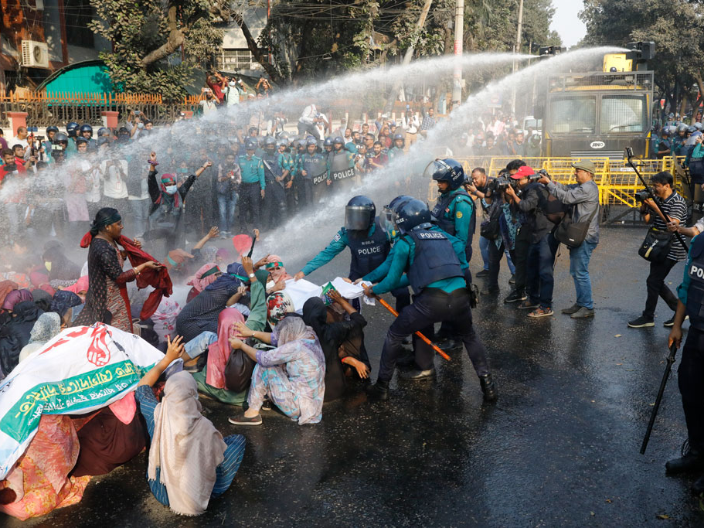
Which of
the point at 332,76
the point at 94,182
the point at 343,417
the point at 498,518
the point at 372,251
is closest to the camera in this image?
the point at 498,518

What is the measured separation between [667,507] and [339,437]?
7.30ft

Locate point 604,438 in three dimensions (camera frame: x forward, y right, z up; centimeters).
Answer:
(505, 183, -126)

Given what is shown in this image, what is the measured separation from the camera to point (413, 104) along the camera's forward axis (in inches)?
1131

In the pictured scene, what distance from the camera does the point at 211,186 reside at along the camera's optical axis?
13.2 meters

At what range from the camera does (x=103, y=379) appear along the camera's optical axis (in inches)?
170

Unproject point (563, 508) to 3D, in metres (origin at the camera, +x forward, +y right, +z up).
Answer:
(4.17, 1.26, -1.46)

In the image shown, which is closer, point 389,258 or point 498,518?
point 498,518

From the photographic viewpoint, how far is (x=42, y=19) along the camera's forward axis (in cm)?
2445

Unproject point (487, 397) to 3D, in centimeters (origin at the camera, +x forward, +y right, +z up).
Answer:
(570, 110, -109)

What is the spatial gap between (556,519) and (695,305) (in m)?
1.52

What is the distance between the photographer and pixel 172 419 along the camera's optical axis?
13.1 feet

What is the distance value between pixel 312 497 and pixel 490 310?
468 cm

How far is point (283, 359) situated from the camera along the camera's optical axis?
534 cm

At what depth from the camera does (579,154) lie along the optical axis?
16420 mm

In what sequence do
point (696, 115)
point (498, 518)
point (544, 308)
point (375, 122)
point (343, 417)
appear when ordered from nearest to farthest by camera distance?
1. point (498, 518)
2. point (343, 417)
3. point (544, 308)
4. point (375, 122)
5. point (696, 115)

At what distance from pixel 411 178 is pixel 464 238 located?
1041cm

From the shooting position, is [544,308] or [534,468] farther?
[544,308]

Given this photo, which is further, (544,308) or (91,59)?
(91,59)

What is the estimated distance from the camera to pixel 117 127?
16.7 metres

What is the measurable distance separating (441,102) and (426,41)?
8558 millimetres

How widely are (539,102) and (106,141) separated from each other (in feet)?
36.9

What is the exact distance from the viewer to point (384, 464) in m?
4.78
